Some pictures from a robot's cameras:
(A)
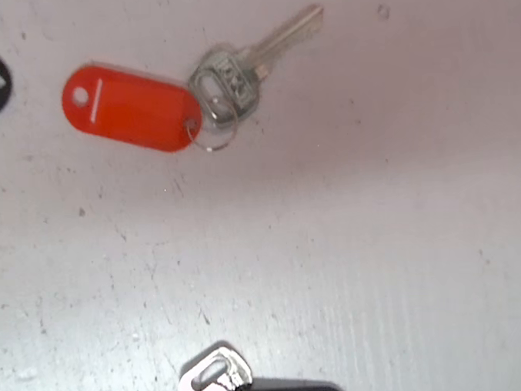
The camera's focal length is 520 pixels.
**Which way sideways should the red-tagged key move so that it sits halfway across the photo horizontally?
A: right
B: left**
A

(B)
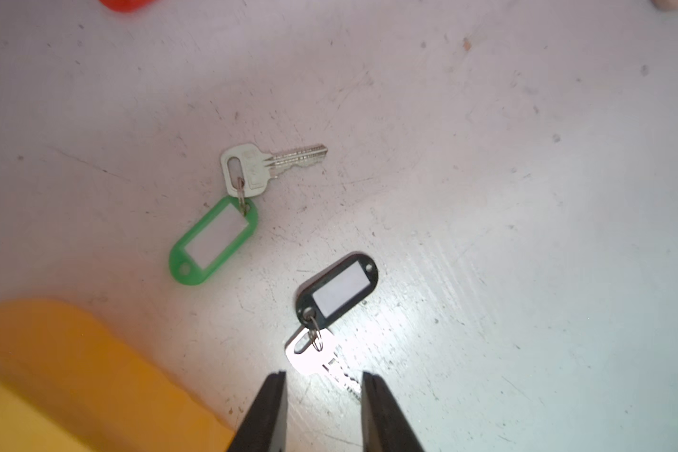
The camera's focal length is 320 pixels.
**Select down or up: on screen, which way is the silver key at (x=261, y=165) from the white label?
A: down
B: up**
B

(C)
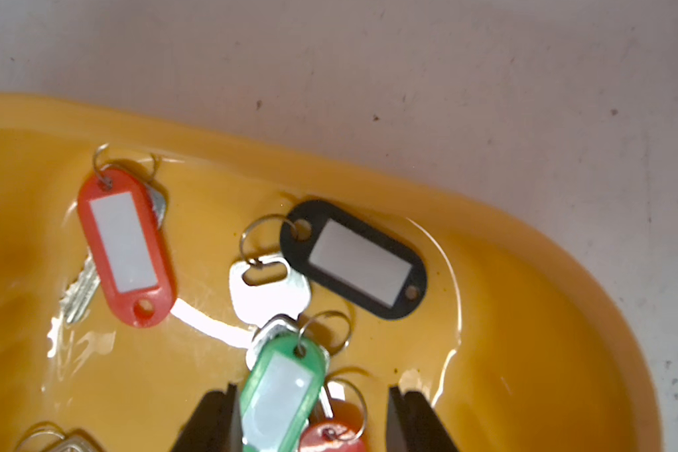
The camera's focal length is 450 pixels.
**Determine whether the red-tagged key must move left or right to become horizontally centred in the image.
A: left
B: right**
B

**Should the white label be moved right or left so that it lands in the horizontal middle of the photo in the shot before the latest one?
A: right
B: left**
A

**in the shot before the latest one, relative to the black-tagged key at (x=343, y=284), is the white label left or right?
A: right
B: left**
B

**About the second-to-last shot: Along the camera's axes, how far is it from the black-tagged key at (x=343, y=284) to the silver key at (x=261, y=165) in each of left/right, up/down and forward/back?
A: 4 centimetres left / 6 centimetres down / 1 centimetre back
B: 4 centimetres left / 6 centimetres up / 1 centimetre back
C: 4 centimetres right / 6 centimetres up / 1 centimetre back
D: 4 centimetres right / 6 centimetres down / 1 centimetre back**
B

